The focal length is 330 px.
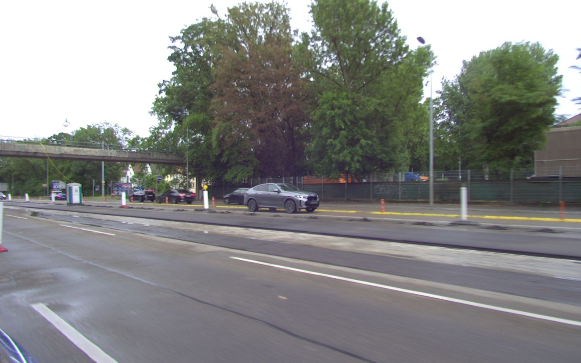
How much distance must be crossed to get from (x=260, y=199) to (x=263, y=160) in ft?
77.1

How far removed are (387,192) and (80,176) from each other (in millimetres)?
65417

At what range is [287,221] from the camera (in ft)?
49.0

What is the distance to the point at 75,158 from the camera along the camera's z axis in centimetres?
3317

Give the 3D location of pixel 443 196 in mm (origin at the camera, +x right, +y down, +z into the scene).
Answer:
(11292, 1062, 24933)

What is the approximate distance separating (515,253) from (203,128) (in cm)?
3605

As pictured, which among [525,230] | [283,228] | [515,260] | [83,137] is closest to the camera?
[515,260]

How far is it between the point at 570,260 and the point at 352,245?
14.8 feet

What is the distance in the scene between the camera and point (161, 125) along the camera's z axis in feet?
192

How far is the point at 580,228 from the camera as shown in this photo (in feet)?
34.9

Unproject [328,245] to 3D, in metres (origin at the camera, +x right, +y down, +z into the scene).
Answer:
(1.04, 1.71, 9.25)

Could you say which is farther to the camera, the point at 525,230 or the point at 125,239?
the point at 125,239

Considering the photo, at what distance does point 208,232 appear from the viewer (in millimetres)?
13071

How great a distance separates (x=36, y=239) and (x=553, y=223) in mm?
18796

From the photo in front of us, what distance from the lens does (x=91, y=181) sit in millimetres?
66819

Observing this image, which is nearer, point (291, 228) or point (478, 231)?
point (478, 231)

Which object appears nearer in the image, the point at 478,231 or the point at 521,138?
the point at 478,231

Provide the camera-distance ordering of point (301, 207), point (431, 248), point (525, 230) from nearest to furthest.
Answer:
point (431, 248), point (525, 230), point (301, 207)

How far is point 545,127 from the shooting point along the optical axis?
68.6ft

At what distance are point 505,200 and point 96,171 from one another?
69.2m

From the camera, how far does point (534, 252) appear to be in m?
7.16

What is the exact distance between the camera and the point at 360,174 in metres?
30.6

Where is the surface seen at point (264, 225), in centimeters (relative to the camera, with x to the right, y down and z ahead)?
(-105, 174, 1352)
